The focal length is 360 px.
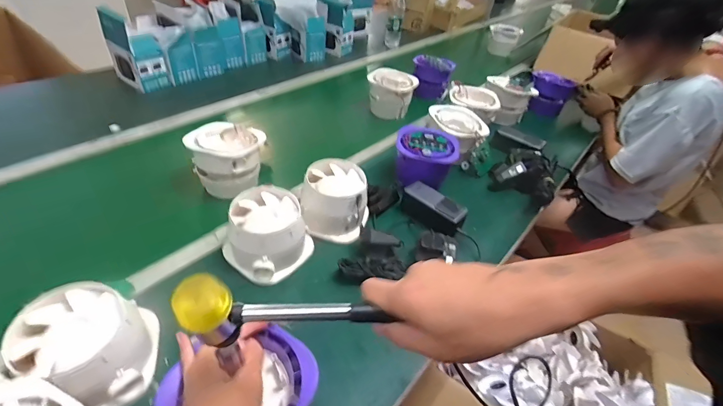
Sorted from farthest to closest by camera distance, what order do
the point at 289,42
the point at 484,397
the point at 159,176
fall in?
1. the point at 289,42
2. the point at 484,397
3. the point at 159,176

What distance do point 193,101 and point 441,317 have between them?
1.363m

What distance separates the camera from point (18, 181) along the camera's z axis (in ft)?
2.089

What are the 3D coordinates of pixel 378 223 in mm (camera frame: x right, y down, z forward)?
(35, 42, 738)

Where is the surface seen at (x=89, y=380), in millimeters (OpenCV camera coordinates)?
(-300, 196, 395)

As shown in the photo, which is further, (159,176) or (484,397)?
(484,397)

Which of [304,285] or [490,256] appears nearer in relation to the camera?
[304,285]

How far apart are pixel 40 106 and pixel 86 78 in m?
0.161

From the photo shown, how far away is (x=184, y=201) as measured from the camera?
746mm

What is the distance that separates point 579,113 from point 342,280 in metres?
1.101

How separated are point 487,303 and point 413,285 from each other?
0.049 m

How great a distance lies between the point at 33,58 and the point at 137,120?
1.655 feet

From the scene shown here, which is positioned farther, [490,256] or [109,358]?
[490,256]

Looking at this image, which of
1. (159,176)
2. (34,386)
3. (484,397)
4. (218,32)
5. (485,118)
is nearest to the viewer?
(34,386)

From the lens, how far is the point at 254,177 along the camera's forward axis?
75.5 cm

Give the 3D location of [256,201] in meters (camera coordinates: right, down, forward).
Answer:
(-0.182, -0.003, 0.617)

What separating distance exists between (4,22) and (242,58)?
3.064 feet

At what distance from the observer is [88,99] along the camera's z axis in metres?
1.206

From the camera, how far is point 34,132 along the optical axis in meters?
1.137

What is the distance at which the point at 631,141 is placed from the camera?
103.8 centimetres

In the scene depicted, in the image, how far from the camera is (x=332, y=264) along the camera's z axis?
24.36 inches

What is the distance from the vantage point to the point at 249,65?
1.236 metres

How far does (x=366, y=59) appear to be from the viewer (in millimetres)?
1459
